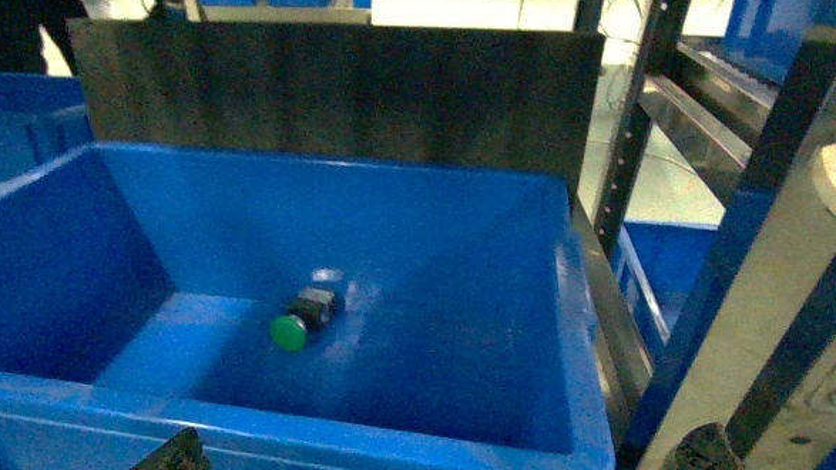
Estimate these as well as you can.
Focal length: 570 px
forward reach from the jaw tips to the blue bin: 10 centimetres
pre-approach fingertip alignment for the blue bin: left: 3 centimetres, down: 10 centimetres
